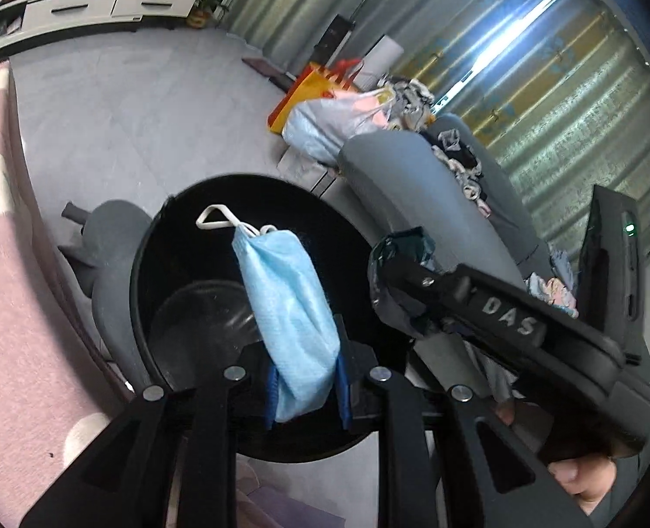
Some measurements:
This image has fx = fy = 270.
### what depth is the surface at [359, 52] at
approx. 133.9 centimetres

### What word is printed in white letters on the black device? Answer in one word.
DAS

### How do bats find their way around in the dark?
Many bats make high-pitched calls and listen for the echoes.

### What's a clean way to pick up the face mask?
Hold it by the ear loops.

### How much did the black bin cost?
The photo doesn't show what the bin cost, so I can't tell.

